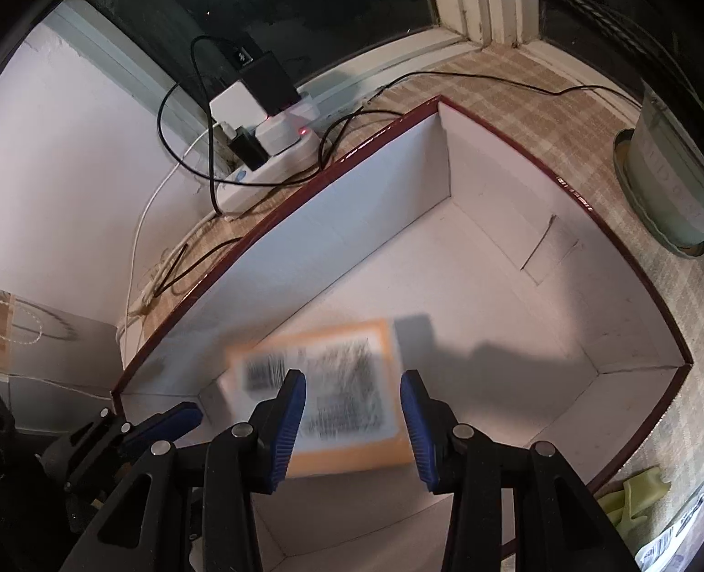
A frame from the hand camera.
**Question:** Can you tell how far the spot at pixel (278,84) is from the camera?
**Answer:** 8.3 inches

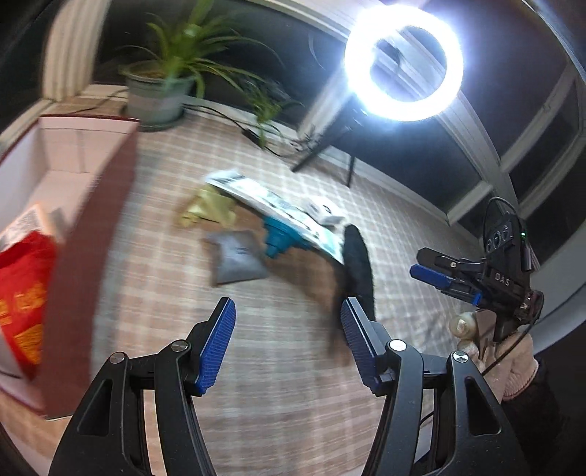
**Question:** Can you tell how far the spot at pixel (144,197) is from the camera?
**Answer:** 10.4 inches

